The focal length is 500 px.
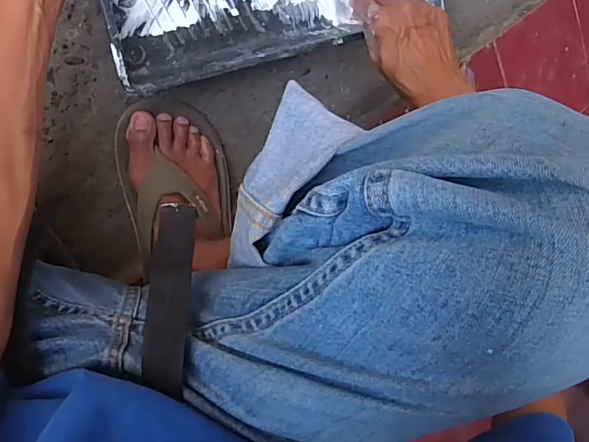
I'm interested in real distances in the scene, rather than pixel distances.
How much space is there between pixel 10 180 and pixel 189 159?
25.9 centimetres

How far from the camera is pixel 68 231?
1.660 feet

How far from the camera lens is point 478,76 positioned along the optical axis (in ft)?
1.908

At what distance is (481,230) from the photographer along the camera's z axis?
6.62 inches

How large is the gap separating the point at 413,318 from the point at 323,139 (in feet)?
0.450

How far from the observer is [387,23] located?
1.217ft

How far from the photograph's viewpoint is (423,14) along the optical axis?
37.1 centimetres

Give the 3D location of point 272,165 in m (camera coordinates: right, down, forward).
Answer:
(-0.014, -0.035, 0.311)

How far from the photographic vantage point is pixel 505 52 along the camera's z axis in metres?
0.587

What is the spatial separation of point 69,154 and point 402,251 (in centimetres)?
40.5

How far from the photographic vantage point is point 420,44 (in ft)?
1.227

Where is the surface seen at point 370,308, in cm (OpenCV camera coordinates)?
(3.2, 3.4, 19.6)

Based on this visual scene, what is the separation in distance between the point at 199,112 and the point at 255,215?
0.249 meters

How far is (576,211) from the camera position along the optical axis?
0.469 ft

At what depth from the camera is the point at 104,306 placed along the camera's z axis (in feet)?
1.030

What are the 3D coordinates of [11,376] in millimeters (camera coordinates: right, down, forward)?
(-160, 94, 244)
